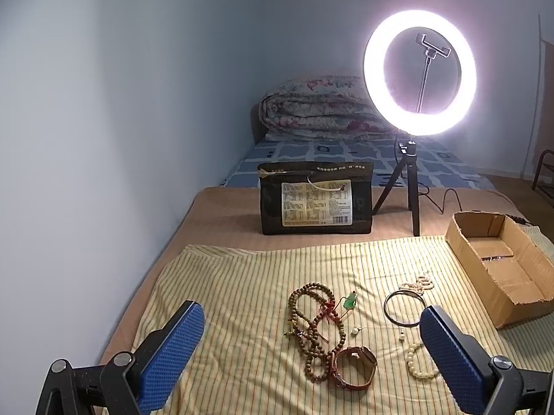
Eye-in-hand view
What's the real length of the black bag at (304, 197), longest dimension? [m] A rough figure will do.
~0.23 m
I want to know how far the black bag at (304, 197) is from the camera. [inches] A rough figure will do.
~21 in
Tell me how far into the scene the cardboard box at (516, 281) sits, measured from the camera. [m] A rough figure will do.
~0.38 m
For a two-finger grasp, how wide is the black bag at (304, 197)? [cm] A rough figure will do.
~15 cm
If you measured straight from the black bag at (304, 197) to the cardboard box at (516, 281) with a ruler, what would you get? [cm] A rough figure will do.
~47 cm
